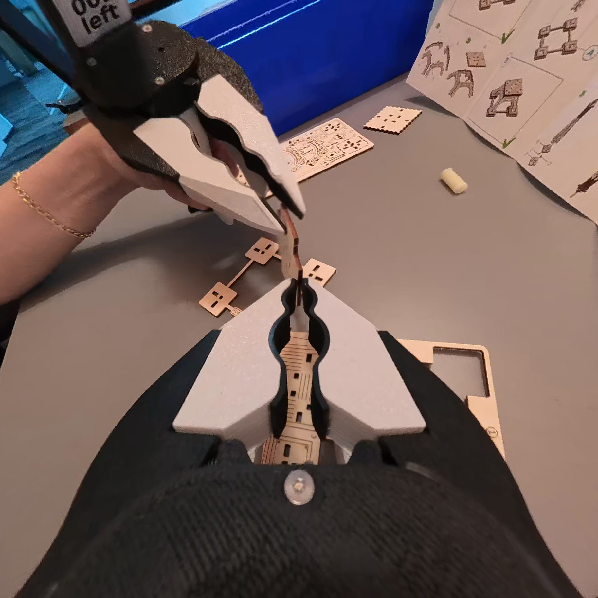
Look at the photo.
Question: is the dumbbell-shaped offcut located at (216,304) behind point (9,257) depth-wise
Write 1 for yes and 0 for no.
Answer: 0

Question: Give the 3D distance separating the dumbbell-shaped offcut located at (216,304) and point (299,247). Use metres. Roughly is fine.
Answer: 0.09 m

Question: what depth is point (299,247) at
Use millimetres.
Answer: 237 mm

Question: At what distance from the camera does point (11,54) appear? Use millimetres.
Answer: 3721 mm

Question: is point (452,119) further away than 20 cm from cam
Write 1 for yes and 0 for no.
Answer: 1

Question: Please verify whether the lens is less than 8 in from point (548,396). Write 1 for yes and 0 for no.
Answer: 1

